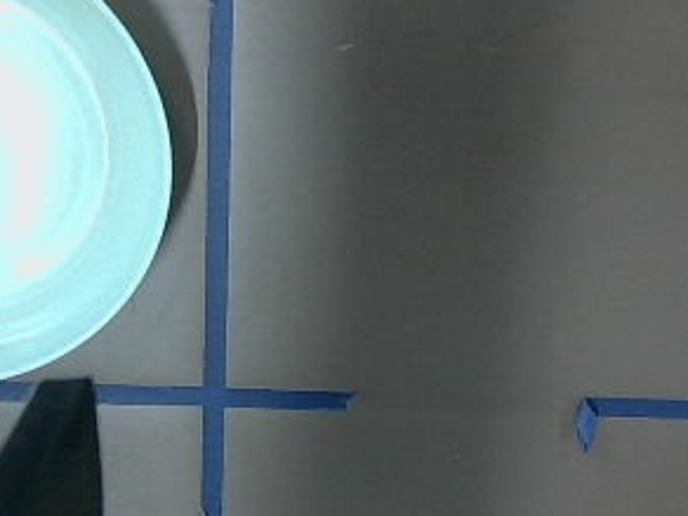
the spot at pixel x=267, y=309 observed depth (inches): 19.4
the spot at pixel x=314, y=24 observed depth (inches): 17.4
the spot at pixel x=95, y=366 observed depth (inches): 19.7
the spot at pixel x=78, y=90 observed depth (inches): 17.5
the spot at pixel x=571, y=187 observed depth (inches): 18.6
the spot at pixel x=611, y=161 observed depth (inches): 18.4
